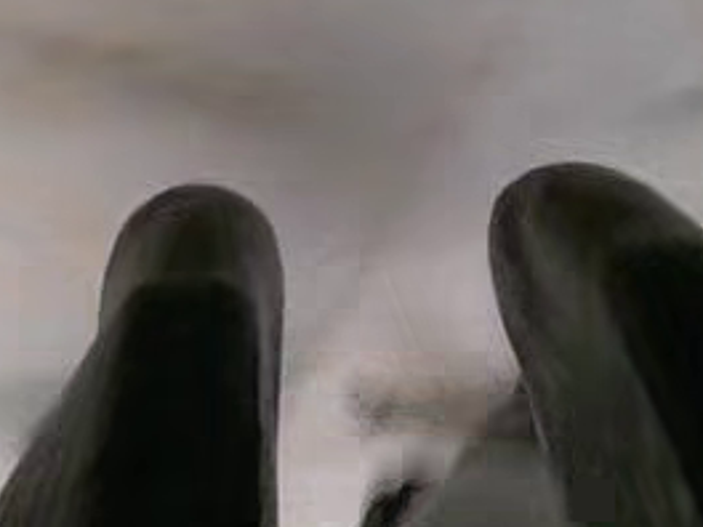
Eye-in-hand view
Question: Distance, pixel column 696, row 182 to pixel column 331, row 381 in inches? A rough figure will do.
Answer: 9 inches

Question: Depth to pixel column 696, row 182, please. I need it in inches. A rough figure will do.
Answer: 25 inches

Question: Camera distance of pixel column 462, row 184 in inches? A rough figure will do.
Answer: 25 inches

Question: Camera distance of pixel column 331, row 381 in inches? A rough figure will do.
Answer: 25 inches

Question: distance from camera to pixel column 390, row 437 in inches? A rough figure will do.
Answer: 25 inches

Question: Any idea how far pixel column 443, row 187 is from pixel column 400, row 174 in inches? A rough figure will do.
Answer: 1 inch

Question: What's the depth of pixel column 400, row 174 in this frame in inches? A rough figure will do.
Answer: 26 inches

